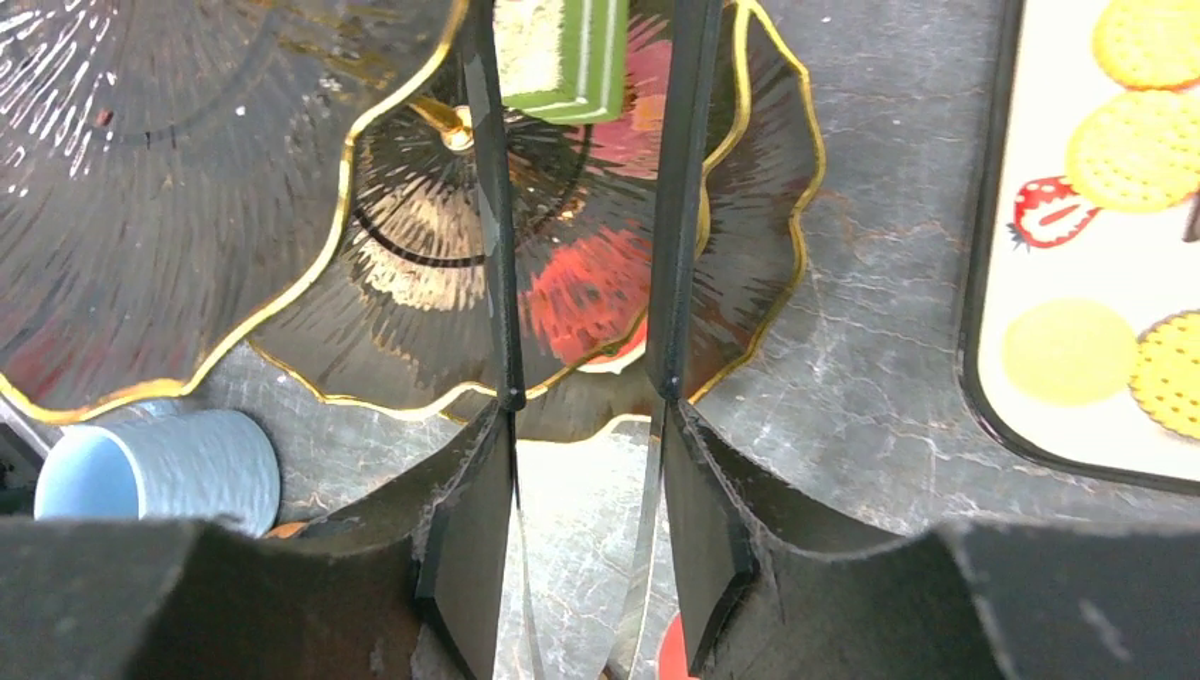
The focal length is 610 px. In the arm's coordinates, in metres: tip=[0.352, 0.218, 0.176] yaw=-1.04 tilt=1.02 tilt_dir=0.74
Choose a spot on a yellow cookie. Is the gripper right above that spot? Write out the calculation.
Yellow cookie: at (1135, 142)
Going straight down, the gripper lands at: (703, 407)
Error right in the picture ≈ 0.178 m
Error up in the picture ≈ 0.104 m
Picture right, in the arm's axes = (cos(yaw), sin(yaw)) = (cos(-1.04), sin(-1.04)) = (0.506, -0.862)
Picture up, in the arm's axes = (-sin(yaw), cos(yaw)) = (0.862, 0.506)
Move = error right × picture right + error up × picture up = 0.178 × (0.506, -0.862) + 0.104 × (0.862, 0.506) = (0.180, -0.101) m
Goal = tip + move = (0.352, 0.218) + (0.180, -0.101) = (0.532, 0.117) m
Length of the move = √(0.180² + (-0.101)²) = 0.206 m
Lined up (within 0.02 m)? 0.206 ≥ 0.02, so no
